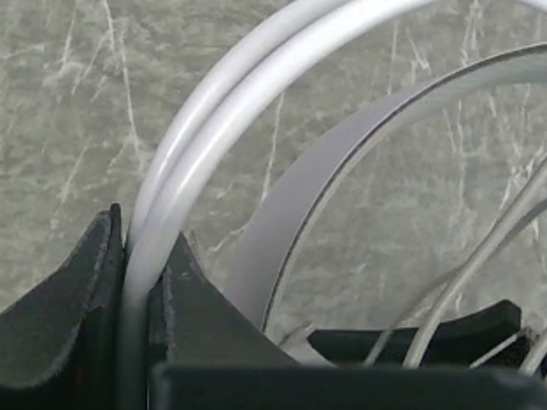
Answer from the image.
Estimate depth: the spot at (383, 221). 66.8 centimetres
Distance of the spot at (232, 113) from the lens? 11.5 centimetres
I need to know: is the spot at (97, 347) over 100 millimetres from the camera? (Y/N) N
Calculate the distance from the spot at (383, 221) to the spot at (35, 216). 32.8 centimetres
